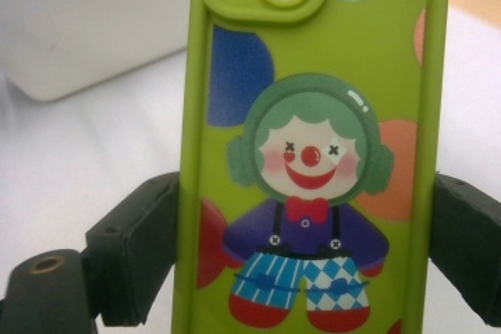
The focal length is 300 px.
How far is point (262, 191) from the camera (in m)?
0.082
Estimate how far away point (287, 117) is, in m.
0.080
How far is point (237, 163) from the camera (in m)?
0.081
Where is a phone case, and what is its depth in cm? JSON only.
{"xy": [313, 74], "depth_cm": 8.1}
